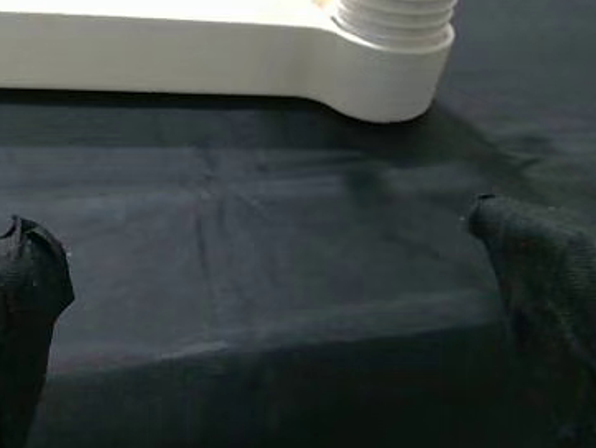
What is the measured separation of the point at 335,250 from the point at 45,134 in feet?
0.388

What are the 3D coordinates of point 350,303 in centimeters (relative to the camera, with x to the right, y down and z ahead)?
(1.6, 2.4, 21.4)

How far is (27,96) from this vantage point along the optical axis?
0.266m

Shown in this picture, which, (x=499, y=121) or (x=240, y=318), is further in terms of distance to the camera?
(x=499, y=121)

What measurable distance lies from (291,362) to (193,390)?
0.094ft

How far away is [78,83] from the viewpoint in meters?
0.270

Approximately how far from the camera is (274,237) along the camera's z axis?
0.755ft

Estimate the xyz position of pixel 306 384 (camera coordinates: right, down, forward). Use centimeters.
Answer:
(0.2, 4.6, 20.1)

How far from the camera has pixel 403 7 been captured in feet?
0.849

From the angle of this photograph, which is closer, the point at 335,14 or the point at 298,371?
the point at 298,371

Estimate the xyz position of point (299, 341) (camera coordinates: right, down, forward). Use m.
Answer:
(0.000, 0.034, 0.199)

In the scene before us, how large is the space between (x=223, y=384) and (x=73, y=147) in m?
0.111

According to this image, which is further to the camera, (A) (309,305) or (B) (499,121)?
(B) (499,121)

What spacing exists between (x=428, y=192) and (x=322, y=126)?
5.4 cm

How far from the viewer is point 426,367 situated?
20.9 centimetres

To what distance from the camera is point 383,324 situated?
208 millimetres

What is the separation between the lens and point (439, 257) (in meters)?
0.235

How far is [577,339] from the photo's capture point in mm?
83

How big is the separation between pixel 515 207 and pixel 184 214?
0.485 ft

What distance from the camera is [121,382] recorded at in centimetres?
18.4

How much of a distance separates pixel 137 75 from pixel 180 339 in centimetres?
12.9
